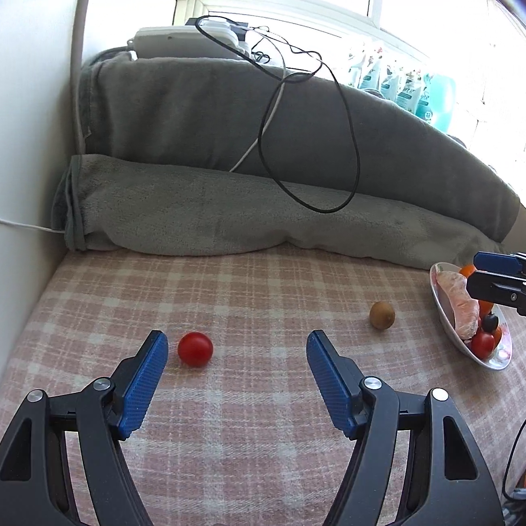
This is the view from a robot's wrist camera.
The loose tomato has a depth from the camera of 16.4 centimeters.
Measured across, the loose tomato comes to 2.5 centimeters.
Between the loose tomato near (x=195, y=349) and the checked blanket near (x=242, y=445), the distance is 7.4 centimeters.
